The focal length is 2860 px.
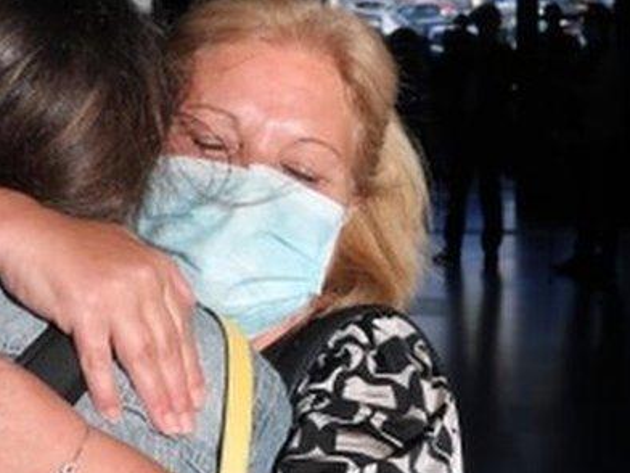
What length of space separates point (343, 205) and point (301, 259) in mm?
162

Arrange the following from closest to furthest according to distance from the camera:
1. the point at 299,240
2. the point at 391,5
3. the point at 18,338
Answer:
the point at 18,338, the point at 299,240, the point at 391,5

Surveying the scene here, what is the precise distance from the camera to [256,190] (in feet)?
8.54

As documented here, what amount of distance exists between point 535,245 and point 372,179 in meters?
20.0

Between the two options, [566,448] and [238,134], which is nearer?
[238,134]

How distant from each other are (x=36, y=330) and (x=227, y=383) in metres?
0.16

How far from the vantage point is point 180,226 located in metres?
2.56

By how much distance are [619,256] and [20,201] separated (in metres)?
19.3

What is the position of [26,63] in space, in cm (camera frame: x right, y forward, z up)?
(-23, 226, 14)

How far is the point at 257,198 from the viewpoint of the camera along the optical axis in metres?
2.60

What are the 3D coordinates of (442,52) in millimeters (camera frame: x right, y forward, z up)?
(1013, 22783, 1461)

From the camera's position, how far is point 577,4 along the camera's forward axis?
2330 cm

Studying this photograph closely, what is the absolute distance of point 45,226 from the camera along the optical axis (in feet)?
7.43

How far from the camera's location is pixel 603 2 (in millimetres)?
23073

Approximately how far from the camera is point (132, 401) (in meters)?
2.17

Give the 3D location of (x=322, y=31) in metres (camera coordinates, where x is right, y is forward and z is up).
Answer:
(0.01, 2.80, 0.20)

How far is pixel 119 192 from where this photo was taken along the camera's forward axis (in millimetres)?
2349

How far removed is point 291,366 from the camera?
253 centimetres

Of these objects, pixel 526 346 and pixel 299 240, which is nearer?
pixel 299 240

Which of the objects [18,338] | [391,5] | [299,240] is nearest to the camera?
[18,338]

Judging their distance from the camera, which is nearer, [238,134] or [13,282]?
[13,282]

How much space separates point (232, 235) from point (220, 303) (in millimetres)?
62
